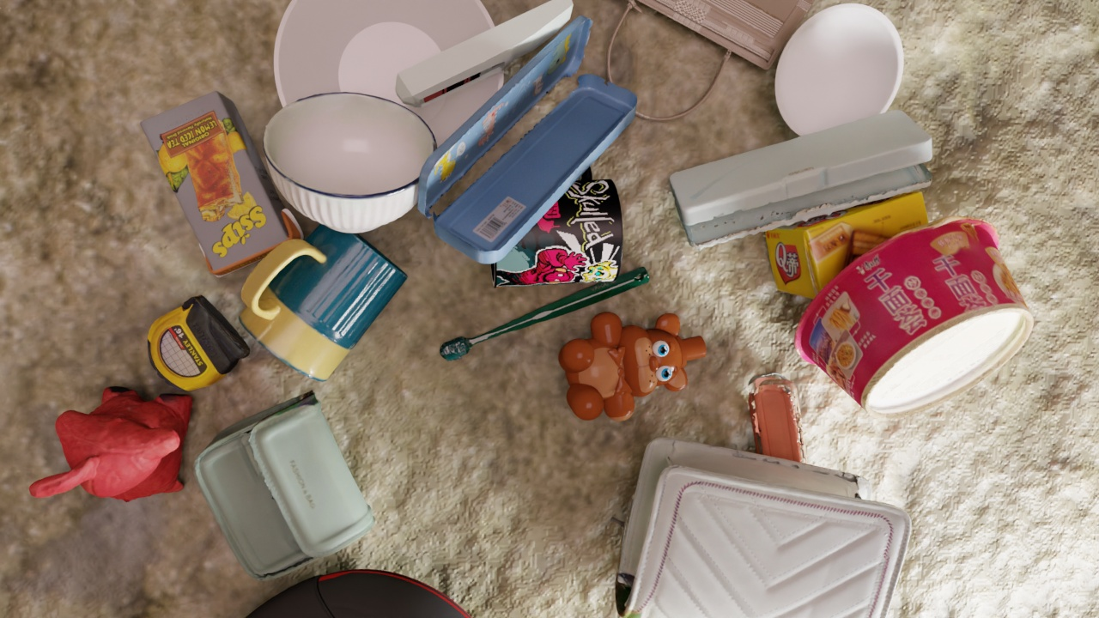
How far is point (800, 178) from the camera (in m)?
0.609
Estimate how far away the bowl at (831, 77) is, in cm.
65.9
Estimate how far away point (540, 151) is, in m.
0.546
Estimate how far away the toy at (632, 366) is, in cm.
65.9
